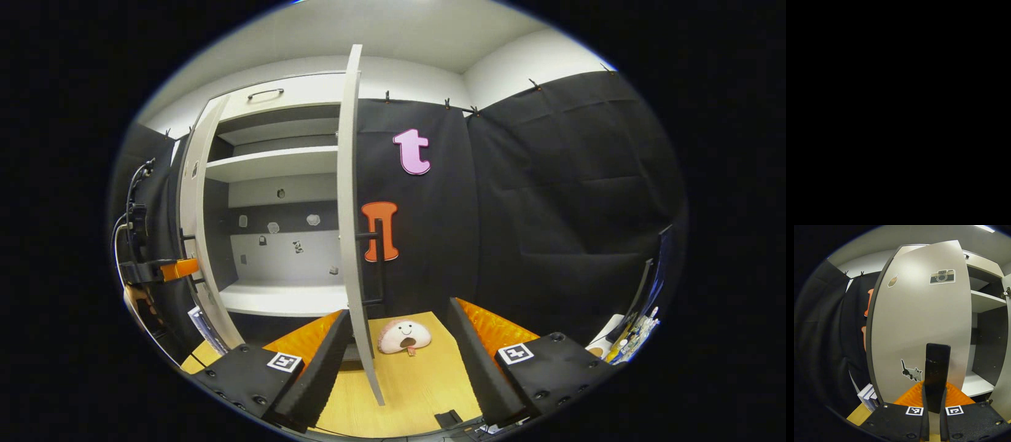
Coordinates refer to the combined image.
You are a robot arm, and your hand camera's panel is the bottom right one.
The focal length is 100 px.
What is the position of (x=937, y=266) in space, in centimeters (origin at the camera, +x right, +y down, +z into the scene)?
(6.3, -17.7, 16.2)

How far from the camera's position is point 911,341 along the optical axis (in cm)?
18.7

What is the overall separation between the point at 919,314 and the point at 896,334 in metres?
0.070

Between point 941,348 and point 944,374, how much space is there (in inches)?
1.49

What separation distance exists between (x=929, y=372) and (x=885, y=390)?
209mm

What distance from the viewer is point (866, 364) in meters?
0.833

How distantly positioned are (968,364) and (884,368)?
55.5cm

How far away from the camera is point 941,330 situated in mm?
152

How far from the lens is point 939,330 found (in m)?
0.155

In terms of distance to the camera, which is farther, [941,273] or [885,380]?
[885,380]

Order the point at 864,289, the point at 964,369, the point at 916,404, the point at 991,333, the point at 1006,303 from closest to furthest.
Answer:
the point at 916,404
the point at 964,369
the point at 1006,303
the point at 991,333
the point at 864,289

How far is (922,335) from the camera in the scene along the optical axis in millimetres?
173

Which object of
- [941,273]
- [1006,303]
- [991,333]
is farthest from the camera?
[991,333]

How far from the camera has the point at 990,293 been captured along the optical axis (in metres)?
0.298

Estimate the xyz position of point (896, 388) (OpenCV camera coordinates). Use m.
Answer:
(-0.029, 0.161, 0.216)

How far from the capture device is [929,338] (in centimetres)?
16.5

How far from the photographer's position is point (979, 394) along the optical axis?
23.0 centimetres

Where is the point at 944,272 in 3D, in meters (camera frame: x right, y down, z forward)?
(0.076, -0.151, 0.152)

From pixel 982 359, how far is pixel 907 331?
488 millimetres

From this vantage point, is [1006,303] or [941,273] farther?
[1006,303]

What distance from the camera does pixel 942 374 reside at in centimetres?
10.2

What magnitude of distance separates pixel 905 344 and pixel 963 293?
157 mm

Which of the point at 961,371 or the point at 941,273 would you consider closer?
the point at 961,371
